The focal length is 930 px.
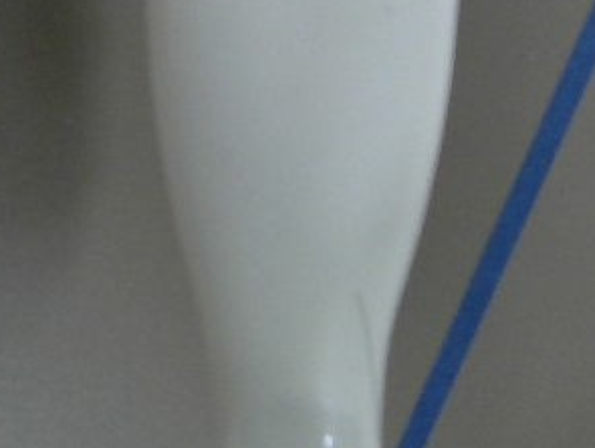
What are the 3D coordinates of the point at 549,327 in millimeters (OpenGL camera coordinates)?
(81, -33, -317)

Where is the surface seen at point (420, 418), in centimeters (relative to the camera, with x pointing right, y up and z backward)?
(3.9, -6.2, -30.9)

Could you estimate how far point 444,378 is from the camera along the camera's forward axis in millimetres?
306

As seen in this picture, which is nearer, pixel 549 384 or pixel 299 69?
pixel 299 69

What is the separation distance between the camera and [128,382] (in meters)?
0.262

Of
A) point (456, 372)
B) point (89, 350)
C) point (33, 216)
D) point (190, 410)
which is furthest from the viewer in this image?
point (456, 372)

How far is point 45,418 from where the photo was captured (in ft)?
0.839

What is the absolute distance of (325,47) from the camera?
107 mm

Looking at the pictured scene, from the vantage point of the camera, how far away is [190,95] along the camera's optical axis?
0.110 metres

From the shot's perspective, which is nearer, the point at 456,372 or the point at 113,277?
the point at 113,277

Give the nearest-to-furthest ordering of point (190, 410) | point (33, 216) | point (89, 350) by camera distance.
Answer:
point (33, 216)
point (89, 350)
point (190, 410)

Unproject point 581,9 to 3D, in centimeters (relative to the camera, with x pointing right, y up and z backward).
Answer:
(8.1, 6.2, -27.3)

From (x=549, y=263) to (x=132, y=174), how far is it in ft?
0.465

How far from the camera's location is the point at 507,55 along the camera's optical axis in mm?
268

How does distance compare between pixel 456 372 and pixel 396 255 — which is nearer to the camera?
pixel 396 255

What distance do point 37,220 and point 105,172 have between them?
2.1 centimetres

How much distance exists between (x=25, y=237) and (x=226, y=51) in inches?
5.55

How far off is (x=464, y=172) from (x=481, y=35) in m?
0.041

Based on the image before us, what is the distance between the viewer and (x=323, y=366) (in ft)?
0.374

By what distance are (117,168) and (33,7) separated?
4.7 cm

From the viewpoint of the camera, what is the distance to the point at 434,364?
0.303m

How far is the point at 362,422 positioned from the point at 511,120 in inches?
7.02

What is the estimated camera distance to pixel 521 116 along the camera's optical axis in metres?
0.279
